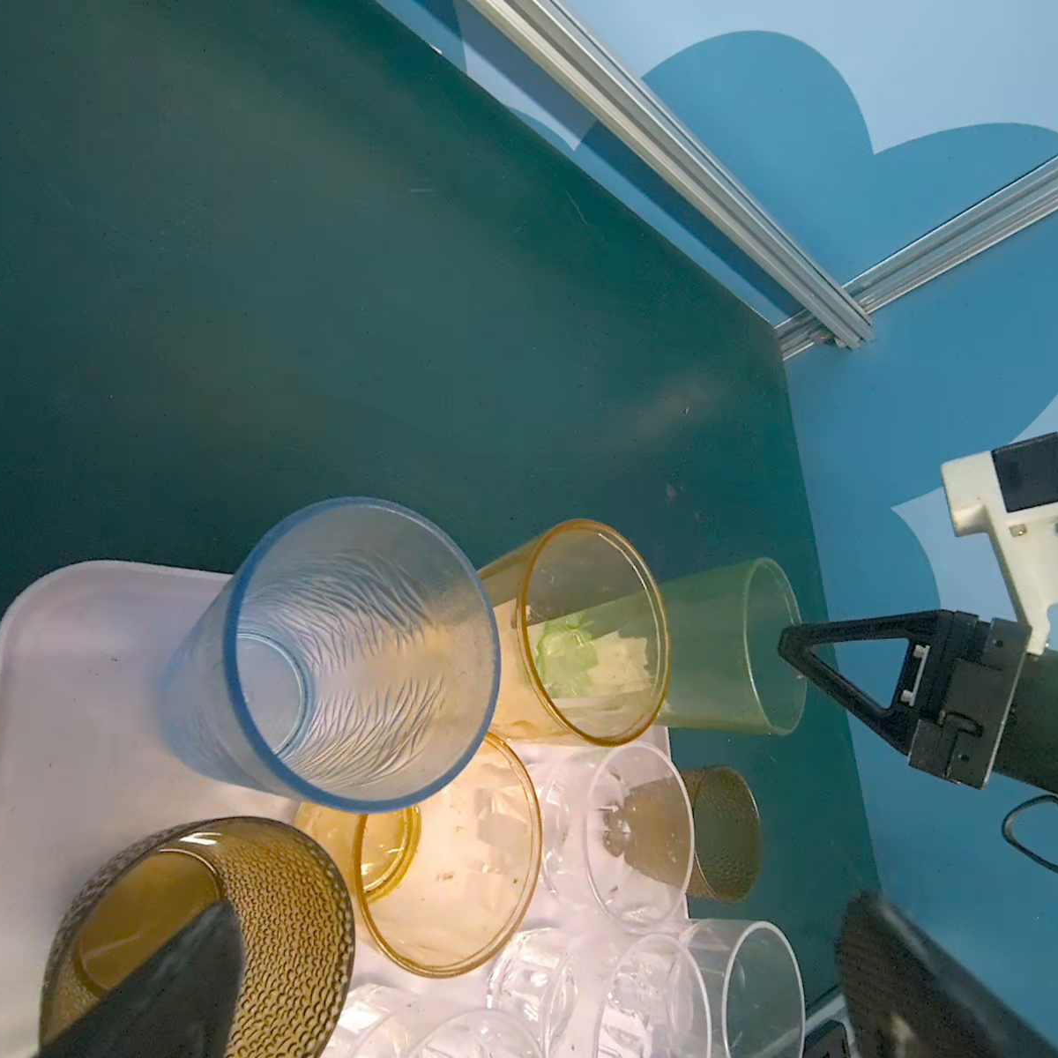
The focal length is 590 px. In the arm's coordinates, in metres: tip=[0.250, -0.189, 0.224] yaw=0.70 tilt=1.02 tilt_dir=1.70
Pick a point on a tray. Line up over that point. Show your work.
Tray: pixel (85, 784)
Where the gripper would land: (201, 858)
Offset right in the picture: about -0.042 m
Offset up in the picture: about 0.026 m
Picture right, in the arm's axes = (cos(yaw), sin(yaw)) = (cos(0.70), sin(0.70)) = (0.765, 0.644)
Picture up, in the arm's axes = (-sin(yaw), cos(yaw)) = (-0.644, 0.765)
Move = offset right * picture right + offset up * picture up = -0.042 * (0.765, 0.644) + 0.026 * (-0.644, 0.765) = (-0.049, -0.007) m
Goal = tip + move = (0.250, -0.189) + (-0.049, -0.007) = (0.201, -0.196) m
Distance to move = sqrt((-0.049)^2 + (-0.007)^2) = 0.049 m
Lined up before the move (within 0.02 m)? 0.049 >= 0.02, so no
